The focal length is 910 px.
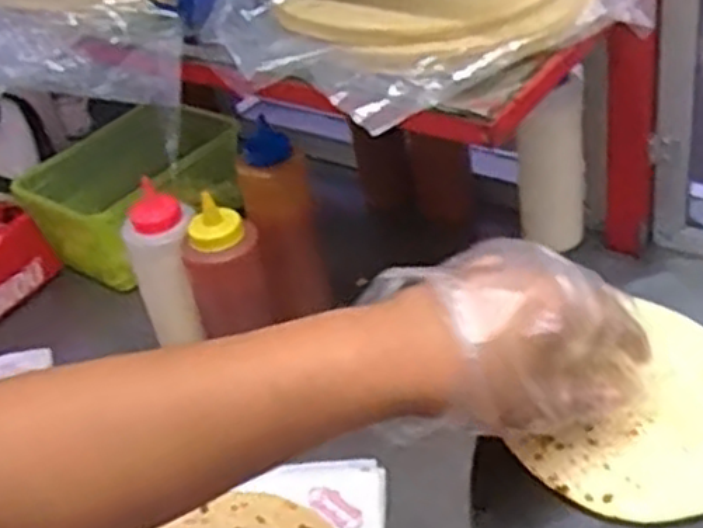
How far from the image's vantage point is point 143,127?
1059 mm

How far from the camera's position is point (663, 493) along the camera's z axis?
48.2 cm

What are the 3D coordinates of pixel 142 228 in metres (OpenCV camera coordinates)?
(-0.162, -0.028, 0.712)

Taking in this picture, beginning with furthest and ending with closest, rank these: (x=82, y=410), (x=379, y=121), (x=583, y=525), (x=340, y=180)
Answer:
(x=340, y=180)
(x=379, y=121)
(x=583, y=525)
(x=82, y=410)

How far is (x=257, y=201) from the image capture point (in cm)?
77.7

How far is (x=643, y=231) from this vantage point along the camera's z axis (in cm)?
87.5

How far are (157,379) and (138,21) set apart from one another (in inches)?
16.63

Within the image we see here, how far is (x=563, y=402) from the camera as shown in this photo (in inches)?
18.06

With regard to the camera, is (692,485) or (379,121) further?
(379,121)

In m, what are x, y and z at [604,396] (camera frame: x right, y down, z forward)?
(0.134, 0.070, 0.485)

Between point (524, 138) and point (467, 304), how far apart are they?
46.3 cm

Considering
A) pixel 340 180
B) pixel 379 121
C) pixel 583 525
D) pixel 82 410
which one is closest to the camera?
pixel 82 410

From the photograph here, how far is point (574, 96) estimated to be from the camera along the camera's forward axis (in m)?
0.824

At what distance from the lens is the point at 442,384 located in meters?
0.424

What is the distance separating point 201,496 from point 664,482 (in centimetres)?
24.1

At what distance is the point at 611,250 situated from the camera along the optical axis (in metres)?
0.899

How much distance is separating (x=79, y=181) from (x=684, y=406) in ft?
2.612

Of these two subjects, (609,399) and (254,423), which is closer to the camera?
(254,423)

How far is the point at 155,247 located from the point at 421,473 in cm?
27.0

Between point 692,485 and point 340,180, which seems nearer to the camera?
point 692,485

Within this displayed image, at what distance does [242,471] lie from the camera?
1.424 ft

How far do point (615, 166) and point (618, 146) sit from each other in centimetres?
2.1

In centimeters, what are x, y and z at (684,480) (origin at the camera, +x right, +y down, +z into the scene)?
(17.6, 11.4, 48.6)
